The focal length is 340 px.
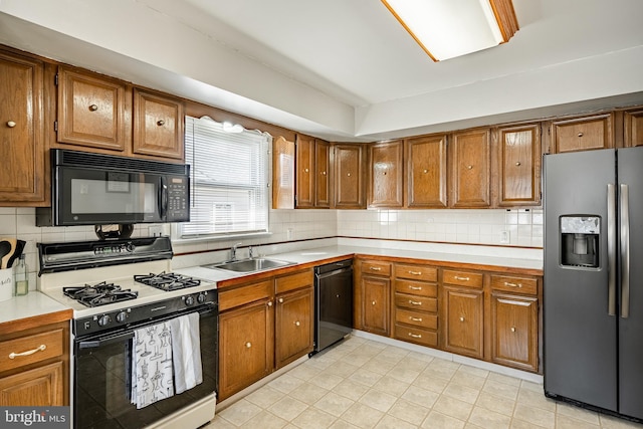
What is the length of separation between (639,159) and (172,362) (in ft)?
10.5

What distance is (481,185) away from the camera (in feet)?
10.8

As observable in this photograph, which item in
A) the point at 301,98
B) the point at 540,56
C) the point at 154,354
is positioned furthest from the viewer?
the point at 301,98

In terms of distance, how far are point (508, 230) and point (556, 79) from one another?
144 centimetres

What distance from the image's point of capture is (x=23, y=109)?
1770 mm

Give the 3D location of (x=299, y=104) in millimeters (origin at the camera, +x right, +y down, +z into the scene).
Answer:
(-192, -973, 3043)

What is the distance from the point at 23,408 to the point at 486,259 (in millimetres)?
3446

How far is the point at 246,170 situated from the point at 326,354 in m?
1.97

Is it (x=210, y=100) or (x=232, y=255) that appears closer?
(x=210, y=100)

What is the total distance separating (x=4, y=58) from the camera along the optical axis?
171 cm

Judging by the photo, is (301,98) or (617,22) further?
(301,98)

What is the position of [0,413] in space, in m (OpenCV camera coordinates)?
(-1.40, 0.87, 1.49)

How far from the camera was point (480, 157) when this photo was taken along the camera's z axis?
3.31 m

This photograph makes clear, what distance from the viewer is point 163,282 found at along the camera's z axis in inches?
86.6

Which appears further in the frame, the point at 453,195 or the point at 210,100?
the point at 453,195

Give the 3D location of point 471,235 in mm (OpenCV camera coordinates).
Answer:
(1612, 226, 3678)

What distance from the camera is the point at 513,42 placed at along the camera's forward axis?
233 cm

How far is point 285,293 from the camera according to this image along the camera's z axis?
9.50 ft

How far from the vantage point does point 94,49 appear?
1781 millimetres

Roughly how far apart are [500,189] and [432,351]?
1681mm

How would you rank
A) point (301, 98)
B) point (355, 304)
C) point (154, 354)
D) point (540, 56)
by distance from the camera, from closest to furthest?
point (154, 354), point (540, 56), point (301, 98), point (355, 304)

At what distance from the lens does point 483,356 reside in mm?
3033

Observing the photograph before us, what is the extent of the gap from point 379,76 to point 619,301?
2400 mm
